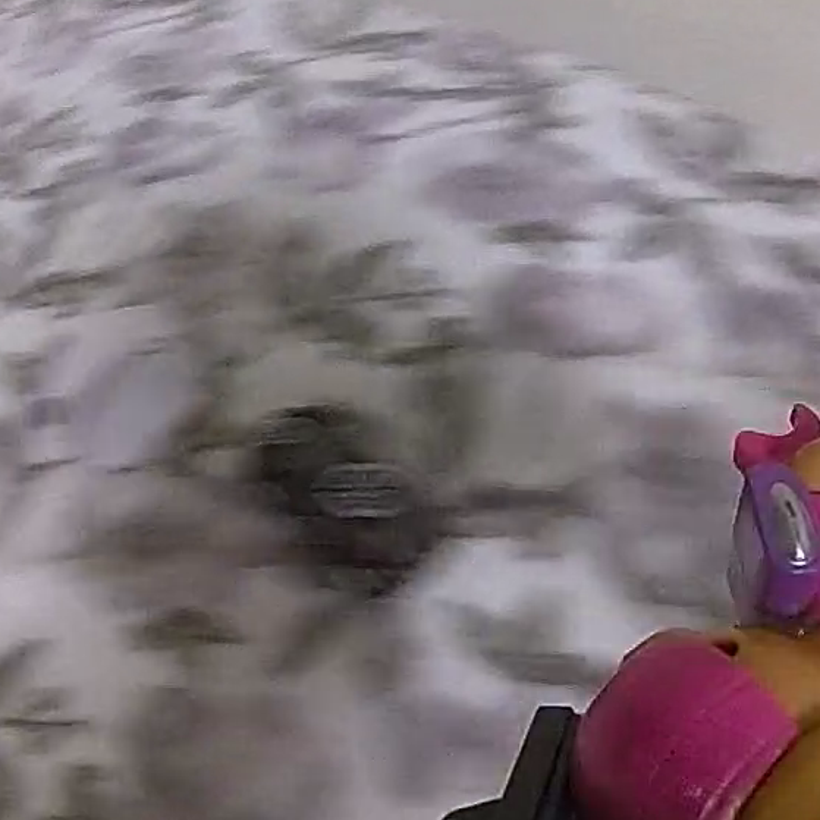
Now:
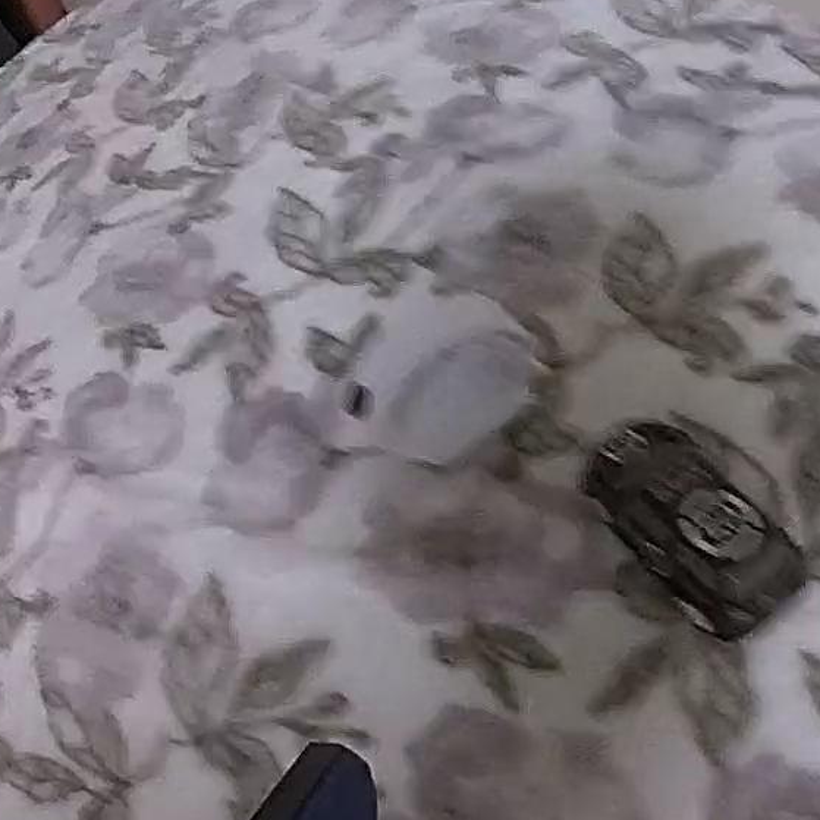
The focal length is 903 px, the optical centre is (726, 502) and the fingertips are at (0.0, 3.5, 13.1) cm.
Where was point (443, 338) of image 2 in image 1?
[122, 351]
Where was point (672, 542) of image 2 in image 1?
[321, 513]
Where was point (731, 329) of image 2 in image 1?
[377, 318]
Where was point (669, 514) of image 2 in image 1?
[307, 489]
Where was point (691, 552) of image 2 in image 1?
[338, 520]
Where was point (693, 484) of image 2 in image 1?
[327, 461]
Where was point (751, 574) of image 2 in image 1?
[391, 535]
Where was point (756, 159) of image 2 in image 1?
[402, 161]
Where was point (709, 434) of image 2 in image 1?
[357, 415]
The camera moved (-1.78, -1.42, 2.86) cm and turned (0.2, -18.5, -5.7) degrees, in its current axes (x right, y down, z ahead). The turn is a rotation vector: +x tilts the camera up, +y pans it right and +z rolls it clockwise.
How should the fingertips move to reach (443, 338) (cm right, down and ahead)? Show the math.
Same point in image 1: (122, 351)
Lens distortion: too large to triangulate
Depth by eye ≈ 29.3 cm
Right of the camera ≈ -9.6 cm
Down from the camera ≈ -5.6 cm
Offset = (right, down, depth) − fingertips = (-9.6, -5.6, 29.3) − (0.0, 3.5, 13.1) = (-9.6, -9.1, 16.2) cm
If I closed now, would that point be between the fingertips? no
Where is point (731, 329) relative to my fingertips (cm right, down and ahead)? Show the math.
Same point in image 1: (377, 318)
Lens distortion: too large to triangulate
Depth by eye ≈ 29.3 cm
Right of the camera = (x − centre x) × depth / focal length = (731 − 726) × 29.3 / 903 = 0.2 cm
Down from the camera = (y − centre y) × depth / focal length = (329 − 502) × 29.3 / 903 = -5.6 cm
Offset = (right, down, depth) − fingertips = (0.2, -5.6, 29.3) − (0.0, 3.5, 13.1) = (0.2, -9.1, 16.2) cm
If I closed now, would that point be between the fingertips? no
